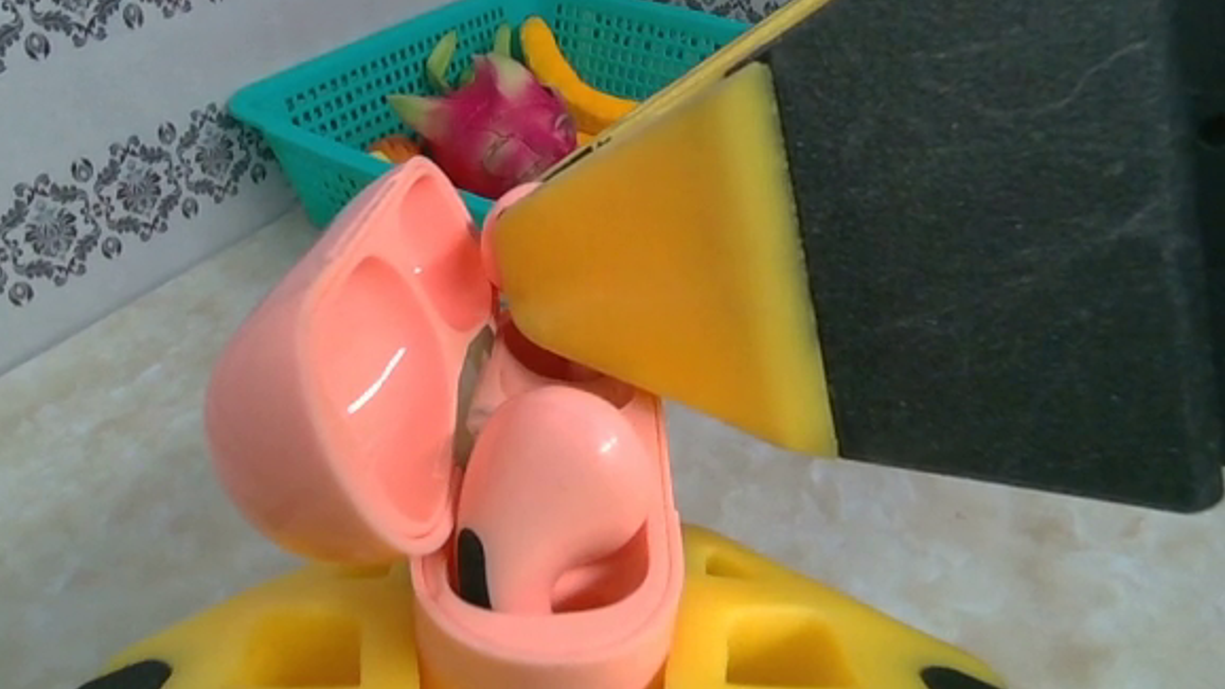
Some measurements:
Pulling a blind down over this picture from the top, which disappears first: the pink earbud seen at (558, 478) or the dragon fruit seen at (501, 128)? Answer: the dragon fruit
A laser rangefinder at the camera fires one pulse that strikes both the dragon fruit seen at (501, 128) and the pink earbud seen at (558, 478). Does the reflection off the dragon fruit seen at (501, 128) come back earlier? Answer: no
